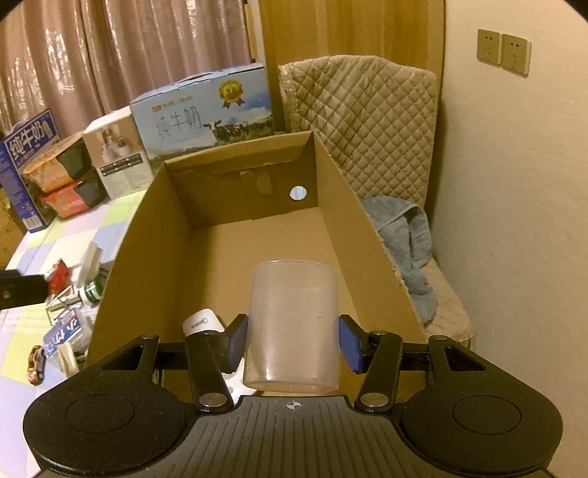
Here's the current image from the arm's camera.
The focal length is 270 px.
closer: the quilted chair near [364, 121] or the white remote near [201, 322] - The white remote
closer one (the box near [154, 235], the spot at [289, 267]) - The spot at [289, 267]
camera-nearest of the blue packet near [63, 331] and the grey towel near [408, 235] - The blue packet
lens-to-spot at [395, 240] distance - 677 millimetres
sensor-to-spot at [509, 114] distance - 410 millimetres
